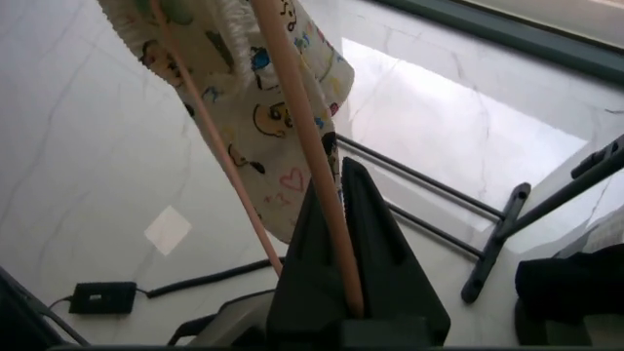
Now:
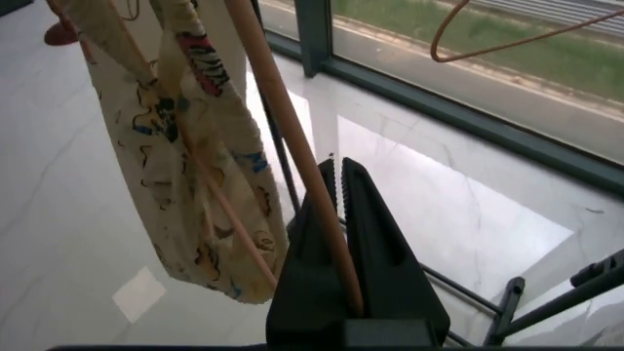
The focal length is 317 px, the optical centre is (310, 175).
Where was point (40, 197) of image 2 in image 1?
[53, 142]
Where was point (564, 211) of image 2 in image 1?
[579, 113]
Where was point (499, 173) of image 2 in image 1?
[512, 79]
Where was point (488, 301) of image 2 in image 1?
[492, 208]
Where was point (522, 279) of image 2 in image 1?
[528, 184]
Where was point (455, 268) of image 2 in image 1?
[461, 179]
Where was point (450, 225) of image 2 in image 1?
[457, 137]
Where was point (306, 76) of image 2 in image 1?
out of view
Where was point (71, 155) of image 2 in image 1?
[74, 99]
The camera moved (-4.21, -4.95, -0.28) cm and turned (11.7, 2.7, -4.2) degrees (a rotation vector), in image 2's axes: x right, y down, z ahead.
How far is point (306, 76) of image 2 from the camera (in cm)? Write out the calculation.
Match in image 1: out of view, so can't triangulate
Depth ≈ 166.3 cm
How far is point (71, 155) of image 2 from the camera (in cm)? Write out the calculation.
Match in image 1: (74, 99)
Lens distortion: small
Without the rotation = (74, 99) rotated by (-11.7, -2.7, 4.2) degrees = (62, 146)
Parallax in x = 62 - 71 = -9 px, too small to triangulate
Depth ≈ 150.3 cm
